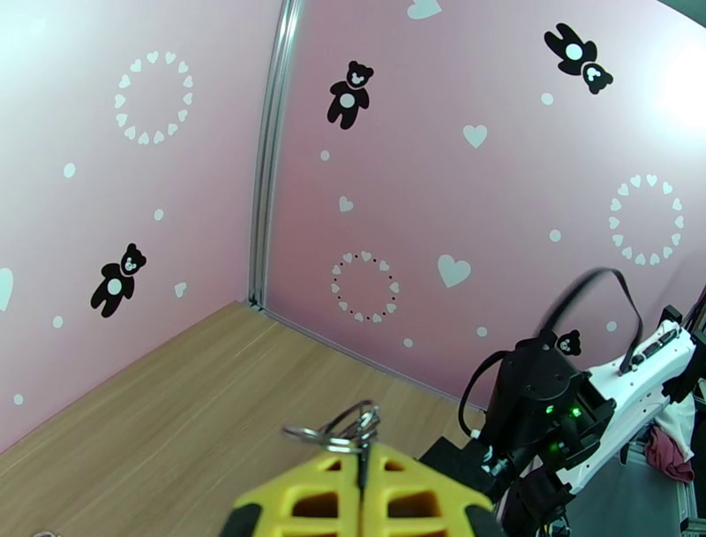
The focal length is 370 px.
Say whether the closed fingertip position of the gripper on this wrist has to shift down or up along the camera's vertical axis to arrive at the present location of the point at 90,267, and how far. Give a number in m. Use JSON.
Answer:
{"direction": "up", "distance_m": 0.067}

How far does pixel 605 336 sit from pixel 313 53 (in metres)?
0.875

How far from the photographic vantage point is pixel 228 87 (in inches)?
26.11

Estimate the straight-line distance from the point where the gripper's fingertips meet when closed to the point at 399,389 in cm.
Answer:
68.5

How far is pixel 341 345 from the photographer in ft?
3.072

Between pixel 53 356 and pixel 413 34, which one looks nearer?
pixel 53 356

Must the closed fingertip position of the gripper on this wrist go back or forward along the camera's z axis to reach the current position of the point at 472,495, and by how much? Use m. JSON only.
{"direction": "back", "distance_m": 0.025}

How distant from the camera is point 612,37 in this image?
1.394 feet

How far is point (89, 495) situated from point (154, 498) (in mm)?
120

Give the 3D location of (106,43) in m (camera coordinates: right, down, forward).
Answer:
(-0.403, -0.369, 0.370)

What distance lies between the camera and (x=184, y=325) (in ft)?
2.561

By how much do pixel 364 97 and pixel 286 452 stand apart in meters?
0.691

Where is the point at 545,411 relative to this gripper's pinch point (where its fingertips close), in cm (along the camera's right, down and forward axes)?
(12.9, 4.6, 13.7)

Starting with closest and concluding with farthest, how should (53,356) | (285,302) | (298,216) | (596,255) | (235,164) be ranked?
(53,356), (596,255), (235,164), (298,216), (285,302)

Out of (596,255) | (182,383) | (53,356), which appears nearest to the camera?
(53,356)

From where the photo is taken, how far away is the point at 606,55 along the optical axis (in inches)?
17.60

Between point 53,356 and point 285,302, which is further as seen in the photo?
point 285,302

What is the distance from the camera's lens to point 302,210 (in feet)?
2.822

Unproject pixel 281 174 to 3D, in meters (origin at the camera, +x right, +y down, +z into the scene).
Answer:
(-0.190, -0.248, 0.856)

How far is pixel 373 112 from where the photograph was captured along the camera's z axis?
2.317 feet

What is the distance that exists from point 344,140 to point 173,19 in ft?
1.491

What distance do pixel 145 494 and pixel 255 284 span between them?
645mm

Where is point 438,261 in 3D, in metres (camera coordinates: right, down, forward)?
(0.156, -0.033, 0.747)

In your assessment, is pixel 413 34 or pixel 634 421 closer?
pixel 634 421

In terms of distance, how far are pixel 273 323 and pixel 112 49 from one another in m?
0.706

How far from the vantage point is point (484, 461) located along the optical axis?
256 millimetres

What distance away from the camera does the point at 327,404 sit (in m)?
0.681
